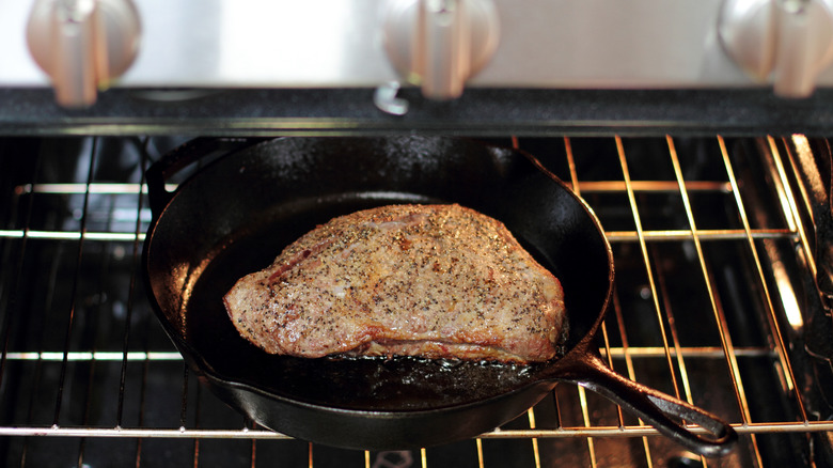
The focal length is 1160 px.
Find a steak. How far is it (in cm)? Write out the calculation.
Position in the image: (403, 291)
Endpoints: (223, 297), (560, 291)
Size in pixels = √((560 - 223)² + (297 - 291)²) = 337 px
Actual size ≈ 22.3 cm
Depth = focal length · actual size / size in pixels = 1160 · 22.3 / 337 = 76.8 cm
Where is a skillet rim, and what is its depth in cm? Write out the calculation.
Position in the image: (248, 386)
Endpoints: (152, 306), (607, 306)
Size in pixels = 607 - 152 = 455 px
Actual size ≈ 27.0 cm
Depth = focal length · actual size / size in pixels = 1160 · 27.0 / 455 = 68.8 cm
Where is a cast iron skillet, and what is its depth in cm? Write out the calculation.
Position in the image: (378, 389)
Endpoints: (152, 231), (733, 432)
Size in pixels = √((733 - 152)² + (432 - 231)²) = 615 px
Actual size ≈ 42.7 cm
Depth = focal length · actual size / size in pixels = 1160 · 42.7 / 615 = 80.5 cm
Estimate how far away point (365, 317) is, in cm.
76.0
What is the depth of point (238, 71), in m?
0.559
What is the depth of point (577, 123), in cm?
59.2
